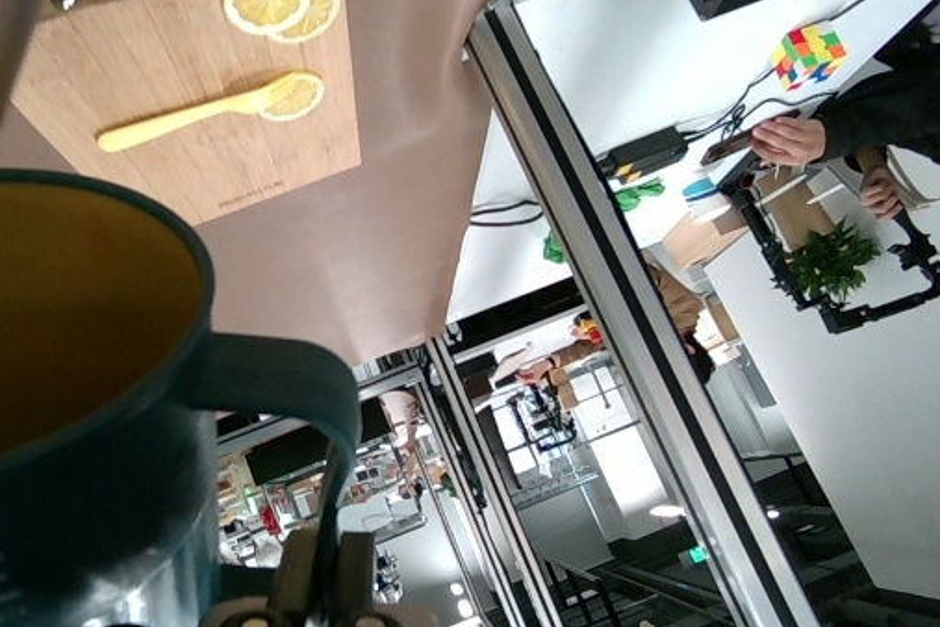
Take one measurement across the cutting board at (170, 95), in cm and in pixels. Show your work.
Real span ≈ 23.5 cm
Edge pixels: (49, 139), (347, 32)
Span in the image = sqrt((347 - 49)^2 + (139 - 32)^2) = 317 px
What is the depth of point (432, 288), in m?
1.378
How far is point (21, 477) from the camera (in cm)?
9.1
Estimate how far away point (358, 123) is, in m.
0.686
